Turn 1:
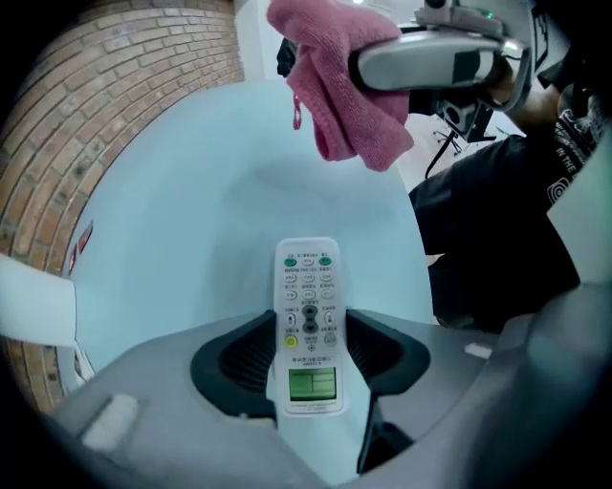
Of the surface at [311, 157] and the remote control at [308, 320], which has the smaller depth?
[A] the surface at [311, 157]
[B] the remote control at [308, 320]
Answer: [B] the remote control at [308, 320]
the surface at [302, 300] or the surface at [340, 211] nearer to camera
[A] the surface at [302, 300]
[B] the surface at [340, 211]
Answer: [A] the surface at [302, 300]
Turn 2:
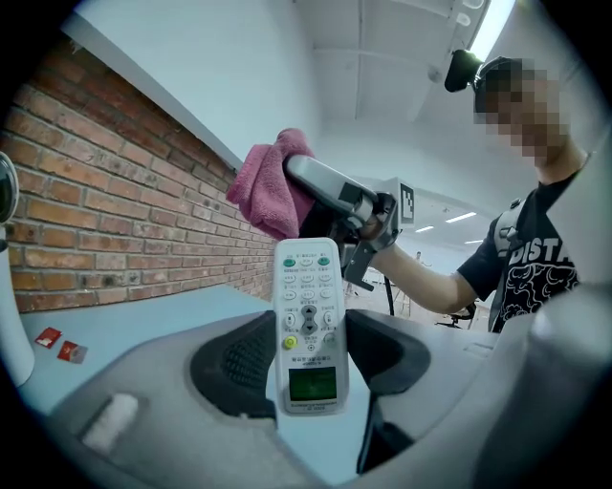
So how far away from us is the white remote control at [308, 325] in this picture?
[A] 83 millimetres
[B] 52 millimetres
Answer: [A] 83 millimetres
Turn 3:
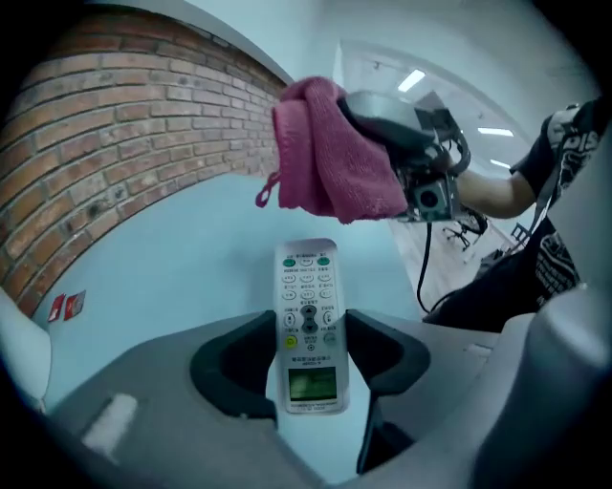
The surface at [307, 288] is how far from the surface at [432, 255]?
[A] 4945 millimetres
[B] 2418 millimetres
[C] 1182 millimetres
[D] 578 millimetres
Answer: [B] 2418 millimetres
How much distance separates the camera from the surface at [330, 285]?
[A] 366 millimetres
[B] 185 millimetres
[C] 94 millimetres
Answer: [C] 94 millimetres
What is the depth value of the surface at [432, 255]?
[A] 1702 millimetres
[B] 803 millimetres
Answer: [A] 1702 millimetres
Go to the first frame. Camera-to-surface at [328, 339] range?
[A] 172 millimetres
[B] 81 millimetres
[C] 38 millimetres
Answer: [B] 81 millimetres
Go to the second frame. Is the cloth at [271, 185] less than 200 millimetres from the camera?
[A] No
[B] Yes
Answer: [B] Yes
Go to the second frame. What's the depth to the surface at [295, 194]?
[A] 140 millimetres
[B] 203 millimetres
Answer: [A] 140 millimetres
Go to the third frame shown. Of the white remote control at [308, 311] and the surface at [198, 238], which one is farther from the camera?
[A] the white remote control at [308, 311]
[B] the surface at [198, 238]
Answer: [B] the surface at [198, 238]
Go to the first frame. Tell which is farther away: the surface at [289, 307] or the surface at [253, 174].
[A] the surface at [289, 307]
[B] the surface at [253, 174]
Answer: [B] the surface at [253, 174]
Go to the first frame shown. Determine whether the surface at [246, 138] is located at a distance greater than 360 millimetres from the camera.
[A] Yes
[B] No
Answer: [B] No
